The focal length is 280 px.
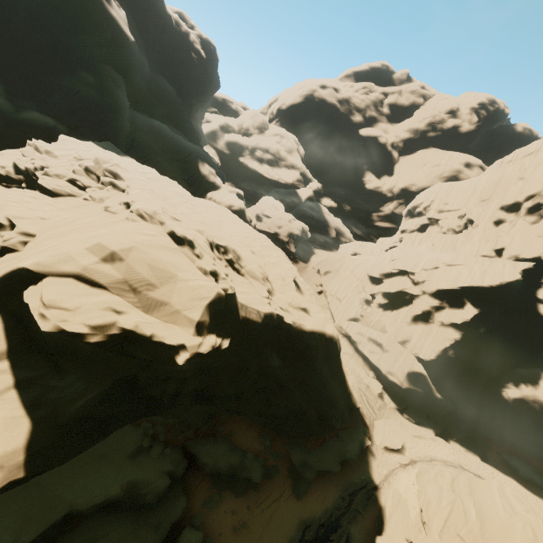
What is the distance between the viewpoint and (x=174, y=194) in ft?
92.2

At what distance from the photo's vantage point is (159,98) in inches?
1809

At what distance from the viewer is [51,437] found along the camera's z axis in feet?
29.5

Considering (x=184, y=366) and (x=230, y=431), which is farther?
(x=230, y=431)

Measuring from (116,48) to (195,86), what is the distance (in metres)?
19.0

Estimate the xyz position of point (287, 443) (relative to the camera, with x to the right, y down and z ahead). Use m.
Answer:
(1.33, 14.17, 23.10)

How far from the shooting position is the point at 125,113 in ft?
115

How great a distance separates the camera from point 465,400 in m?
33.5

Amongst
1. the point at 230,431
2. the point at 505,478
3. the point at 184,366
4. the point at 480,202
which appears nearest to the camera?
the point at 184,366

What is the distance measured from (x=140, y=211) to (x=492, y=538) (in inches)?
1101

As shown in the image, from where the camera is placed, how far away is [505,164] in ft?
182

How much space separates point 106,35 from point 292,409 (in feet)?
154

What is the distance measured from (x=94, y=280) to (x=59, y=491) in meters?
13.6

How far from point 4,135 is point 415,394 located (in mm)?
50110

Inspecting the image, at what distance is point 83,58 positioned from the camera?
32986mm

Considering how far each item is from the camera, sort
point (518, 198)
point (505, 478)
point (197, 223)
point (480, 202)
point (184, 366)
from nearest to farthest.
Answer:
1. point (184, 366)
2. point (197, 223)
3. point (505, 478)
4. point (518, 198)
5. point (480, 202)

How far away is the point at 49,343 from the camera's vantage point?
34.7 feet

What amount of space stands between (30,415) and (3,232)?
848 cm

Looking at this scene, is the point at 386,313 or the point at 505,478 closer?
the point at 505,478

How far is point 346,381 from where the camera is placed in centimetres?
2661

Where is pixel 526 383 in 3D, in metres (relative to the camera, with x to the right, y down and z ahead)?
(27.56, 12.10, 30.11)

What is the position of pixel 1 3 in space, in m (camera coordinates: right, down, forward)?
(-25.93, -25.78, 26.72)

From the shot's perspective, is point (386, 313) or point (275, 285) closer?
point (275, 285)
